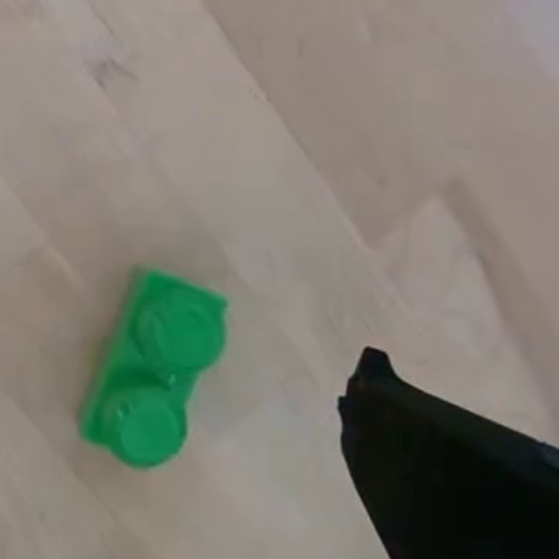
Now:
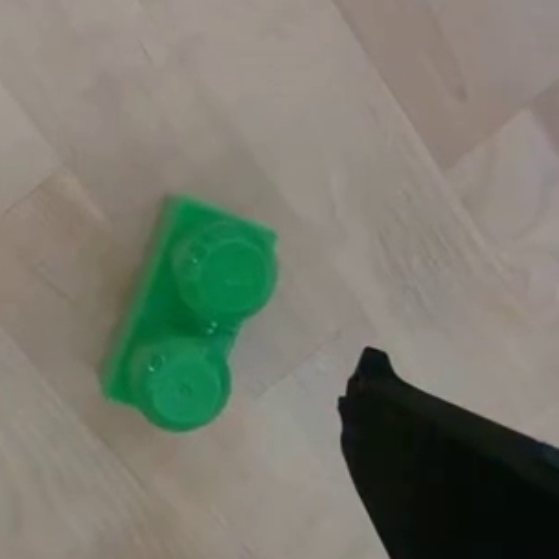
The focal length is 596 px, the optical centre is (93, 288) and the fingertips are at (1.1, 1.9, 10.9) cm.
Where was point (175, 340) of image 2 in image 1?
[141, 390]
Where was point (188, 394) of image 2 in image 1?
[151, 436]
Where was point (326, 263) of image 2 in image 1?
[271, 323]
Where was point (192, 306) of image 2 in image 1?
[155, 361]
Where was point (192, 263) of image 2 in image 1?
[155, 325]
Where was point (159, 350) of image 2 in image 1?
[127, 398]
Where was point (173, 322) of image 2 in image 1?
[139, 375]
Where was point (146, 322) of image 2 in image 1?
[116, 375]
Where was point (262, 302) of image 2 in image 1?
[213, 358]
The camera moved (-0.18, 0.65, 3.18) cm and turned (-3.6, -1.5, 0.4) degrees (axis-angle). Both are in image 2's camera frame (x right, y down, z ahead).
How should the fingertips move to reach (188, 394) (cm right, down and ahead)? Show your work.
Same point in image 1: (151, 436)
Lens distortion: small
With the camera's turn undone = (151, 436) rotated by (3.6, 1.5, -0.4) degrees = (167, 397)
Disparity in x = 167 - 188 = -21 px
Pixels from centre = 167 - 93 = 74 px
Depth = (focal length * move right - pixels from centre * move ahead) / disparity = (596 * (-0.18) - 74 * 3.18) / (-21) = (-107.28 - 235.32) / (-21) = -342.6 / (-21) = 16.3 cm
Right of the camera = (x - centre x) * depth / focal length = (188 - 93) * 16.3 / 596 = 2.6 cm
Down from the camera = (y - centre y) * depth / focal length = (394 - 288) * 16.3 / 596 = 2.9 cm
From the fingertips = (right, down, depth) - fingertips = (2.6, 2.9, 16.3) - (1.1, 1.9, 10.9) = (1.5, 1.0, 5.4) cm
Would the fingertips close on that exact spot? no
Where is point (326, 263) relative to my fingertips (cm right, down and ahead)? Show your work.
Same point in image 1: (271, 323)
Lens distortion: small
With the camera's turn undone = (271, 323) rotated by (3.6, 1.5, -0.4) degrees = (288, 284)
Disparity in x = 288 - 326 = -38 px
Pixels from centre = 288 - 93 = 195 px
Depth = (focal length * move right - pixels from centre * move ahead) / disparity = (596 * (-0.18) - 195 * 3.18) / (-38) = (-107.28 - 620.1) / (-38) = -727.38 / (-38) = 19.1 cm
Right of the camera = (x - centre x) * depth / focal length = (326 - 93) * 19.1 / 596 = 7.5 cm
Down from the camera = (y - centre y) * depth / focal length = (263 - 288) * 19.1 / 596 = -0.8 cm
From the fingertips = (right, down, depth) - fingertips = (7.5, -0.8, 19.1) - (1.1, 1.9, 10.9) = (6.4, -2.7, 8.2) cm
Would the fingertips close on that exact spot? no
